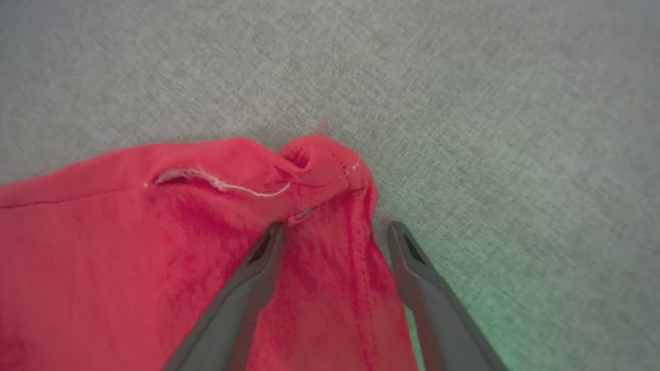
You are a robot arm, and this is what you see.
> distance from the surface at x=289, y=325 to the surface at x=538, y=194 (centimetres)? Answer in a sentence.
The distance of the surface at x=289, y=325 from the surface at x=538, y=194 is about 10.1 cm.
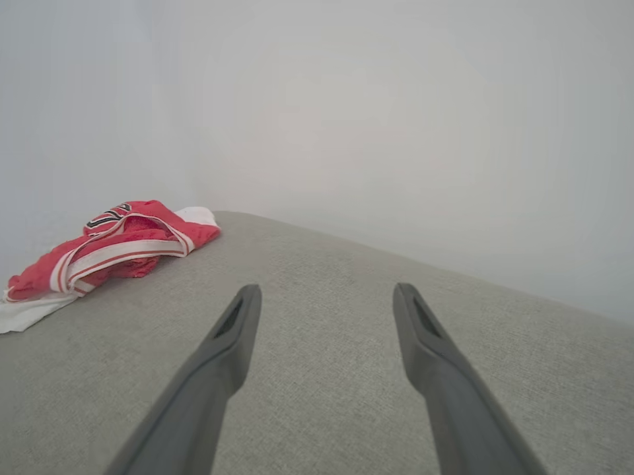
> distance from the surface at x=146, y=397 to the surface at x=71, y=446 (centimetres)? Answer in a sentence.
The distance of the surface at x=146, y=397 from the surface at x=71, y=446 is about 5.8 cm.
